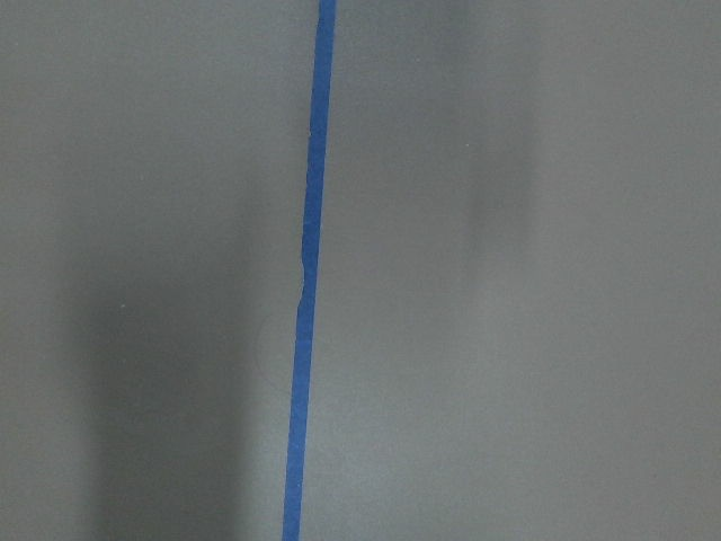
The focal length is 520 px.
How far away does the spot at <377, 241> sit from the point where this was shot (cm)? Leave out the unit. 30.0
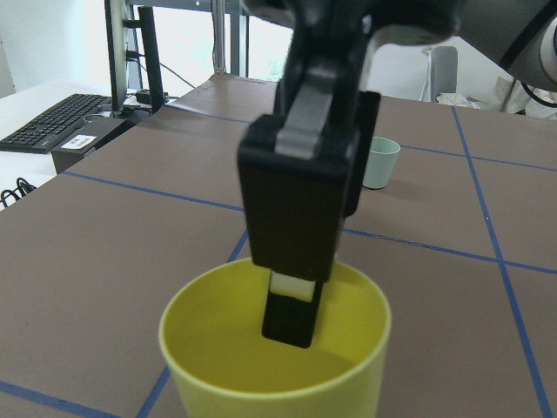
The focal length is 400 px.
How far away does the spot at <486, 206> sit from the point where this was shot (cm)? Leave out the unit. 77.1
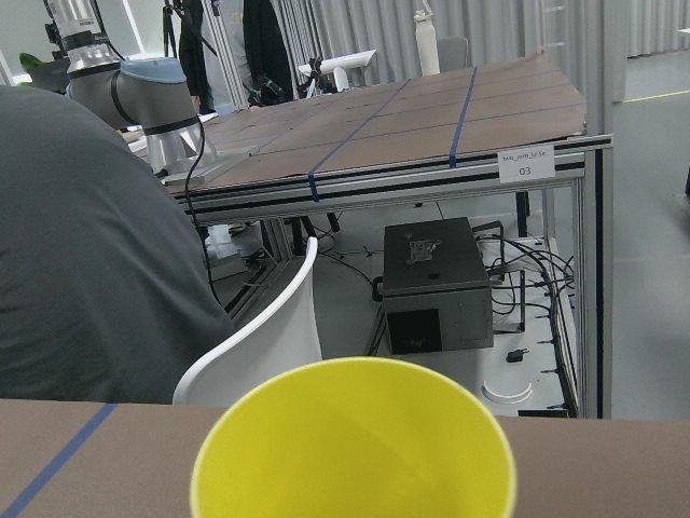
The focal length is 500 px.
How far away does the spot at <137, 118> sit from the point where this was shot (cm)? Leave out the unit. 106.1
